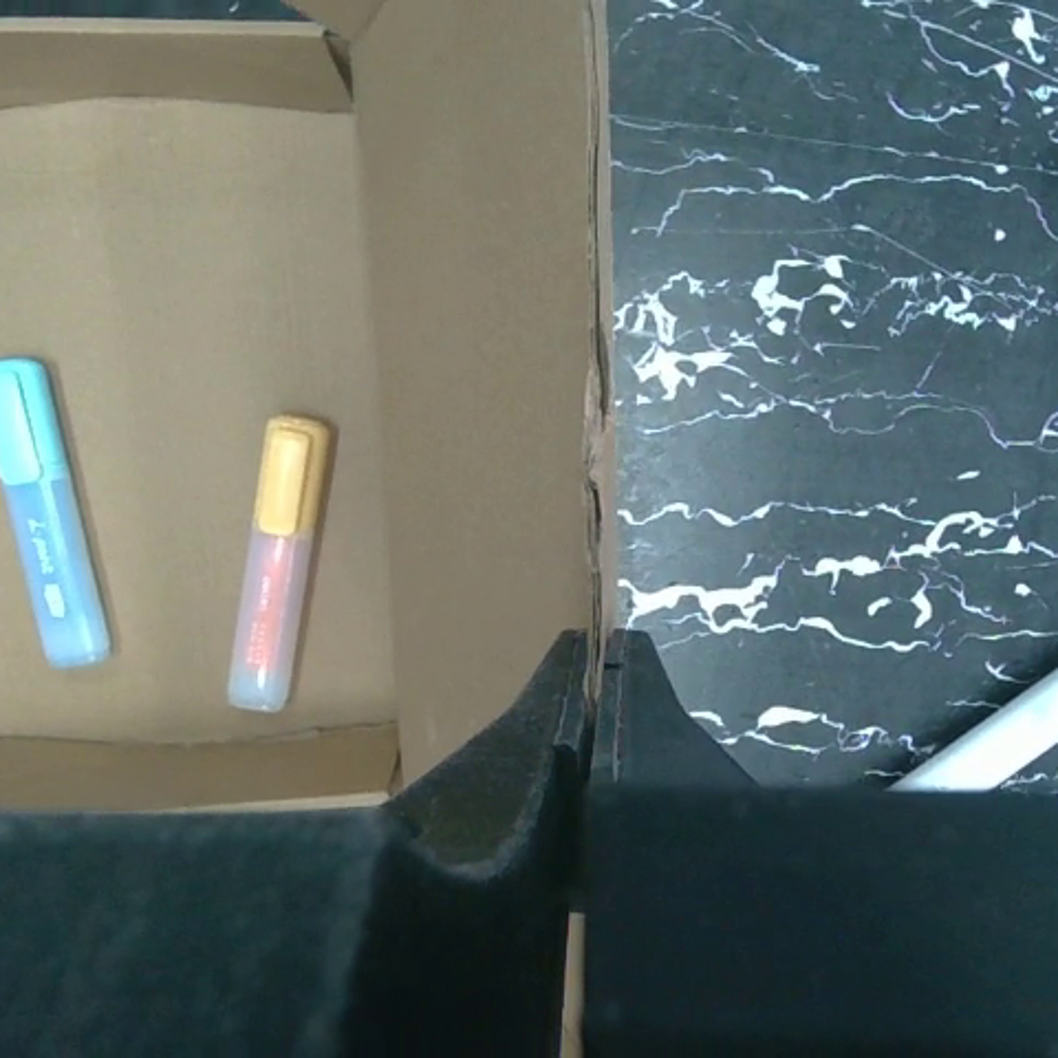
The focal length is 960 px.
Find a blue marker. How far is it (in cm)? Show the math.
Position in the image: (9, 380)
Edges: (6, 360), (82, 664)
Size in pixels = √((82 - 6)² + (664 - 360)²) = 313 px
Real size ≈ 11.6 cm
Depth = focal length · real size / size in pixels = 960 · 11.6 / 313 = 35.6 cm
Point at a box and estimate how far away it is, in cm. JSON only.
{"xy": [250, 214], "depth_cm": 35.8}
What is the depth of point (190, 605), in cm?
37.7
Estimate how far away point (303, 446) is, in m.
0.360
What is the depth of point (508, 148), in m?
0.196
